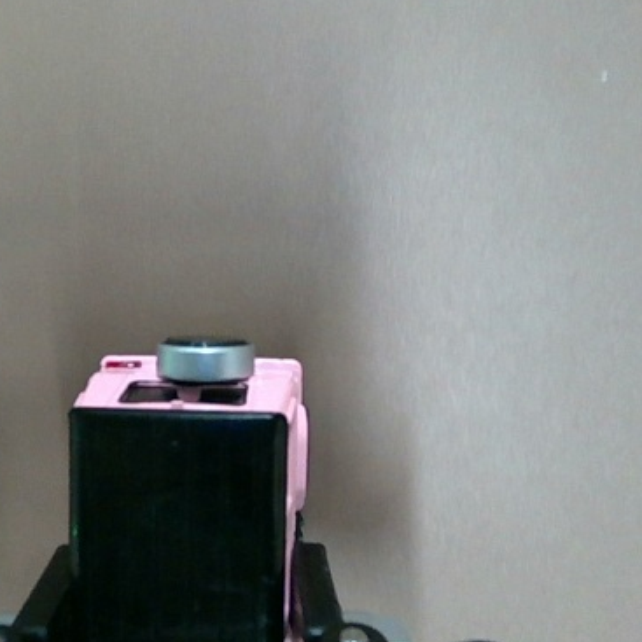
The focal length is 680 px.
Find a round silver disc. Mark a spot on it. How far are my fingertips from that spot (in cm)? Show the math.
Where the fingertips would meet: pixel (188, 578), depth ≈ 16.4 cm
Round silver disc: pixel (200, 359), depth ≈ 13.1 cm
Ahead = object depth - fingertip depth = 13.1 - 16.4 = -3.3 cm
Right of the fingertips ≈ 0.4 cm
Down from the fingertips ≈ -5.5 cm
Distance = √(ahead² + right² + down²) = √((-3.3)² + 0.4² + (-5.5)²) = 6.4 cm
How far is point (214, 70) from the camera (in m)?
0.17
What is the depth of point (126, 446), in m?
0.12
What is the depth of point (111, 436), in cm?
12.0
